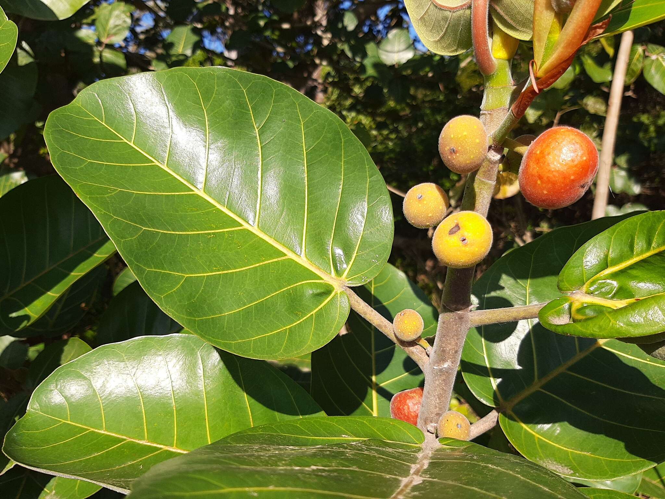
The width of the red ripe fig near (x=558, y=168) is 1.9 cm.
